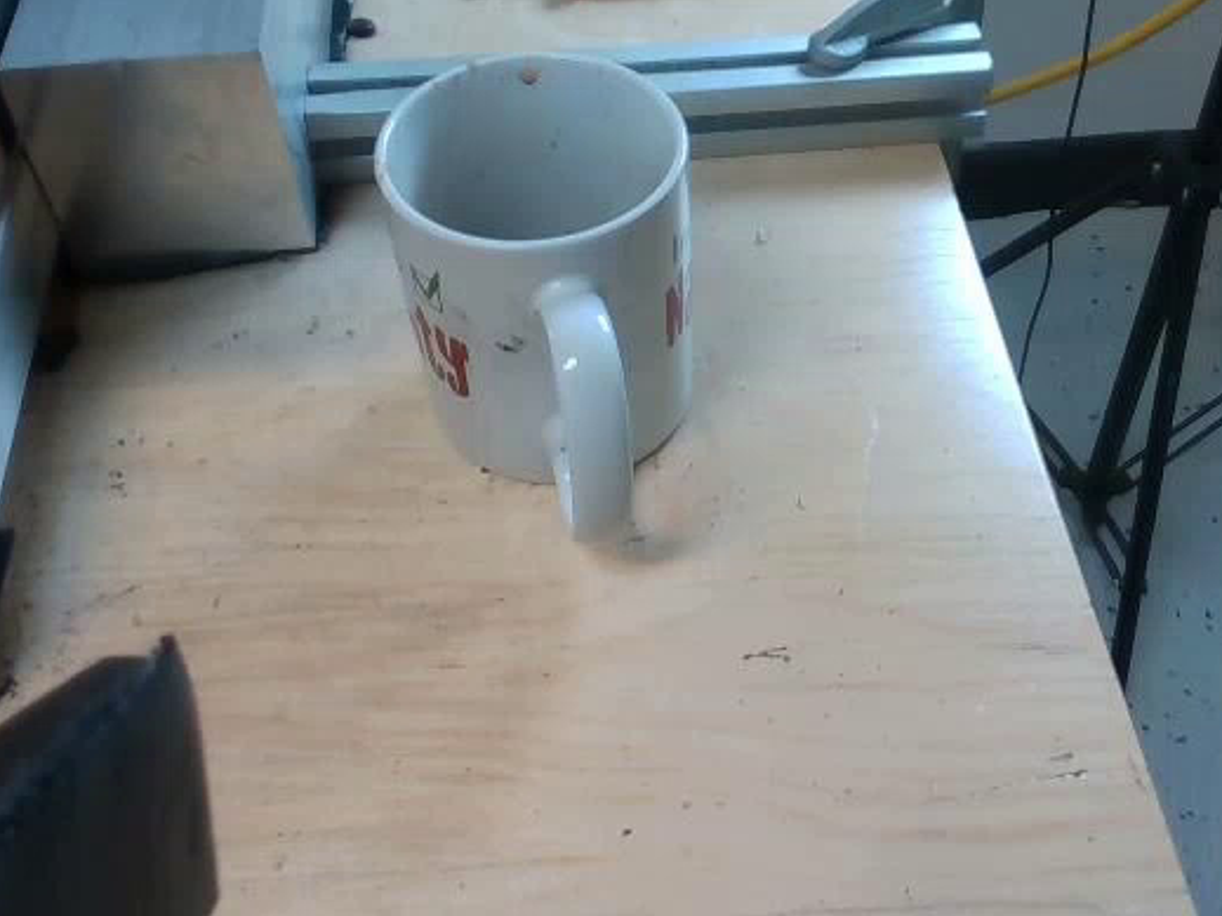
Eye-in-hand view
width of the white mug located at (540, 262) in centimetres?
Answer: about 7.7 cm
Need to know how long the white mug located at (540, 262) is before moving on. I need it in centimetres.
Answer: about 12.3 cm
Find the real distance, not the image one, between the clamp lever located at (893, 10) and the white mug located at (540, 262). I need it in centimetres.
Answer: about 22.4 cm
Camera-wise, the white mug located at (540, 262) or the clamp lever located at (893, 10), which is closer?
Answer: the white mug
